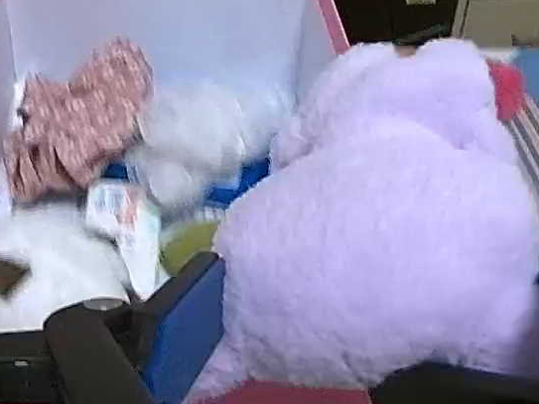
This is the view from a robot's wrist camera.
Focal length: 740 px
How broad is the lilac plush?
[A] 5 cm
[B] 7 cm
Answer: B
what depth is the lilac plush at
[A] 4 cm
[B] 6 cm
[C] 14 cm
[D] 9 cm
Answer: C
